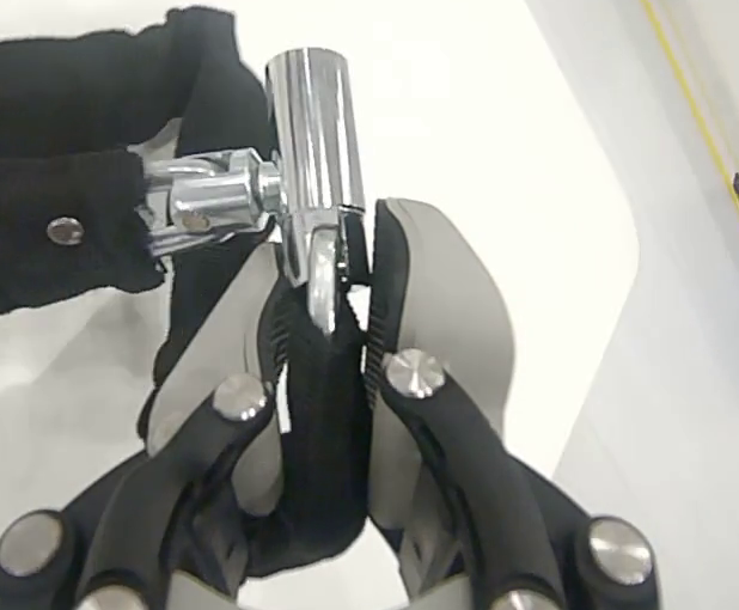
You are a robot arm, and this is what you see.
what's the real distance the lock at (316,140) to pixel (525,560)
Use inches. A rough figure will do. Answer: The lock at (316,140) and pixel (525,560) are 3 in apart.
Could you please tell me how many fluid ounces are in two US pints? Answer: Two US pints equal 32 US fluid ounces.
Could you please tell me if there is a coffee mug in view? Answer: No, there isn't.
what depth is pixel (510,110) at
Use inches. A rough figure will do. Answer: The depth of pixel (510,110) is 13 in.
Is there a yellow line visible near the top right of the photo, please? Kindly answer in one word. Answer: Yes
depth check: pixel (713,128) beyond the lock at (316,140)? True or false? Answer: true
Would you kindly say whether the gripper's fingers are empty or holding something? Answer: Holding something
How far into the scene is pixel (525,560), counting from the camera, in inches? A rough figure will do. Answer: Seen from the camera, pixel (525,560) lies at a depth of 3 in.
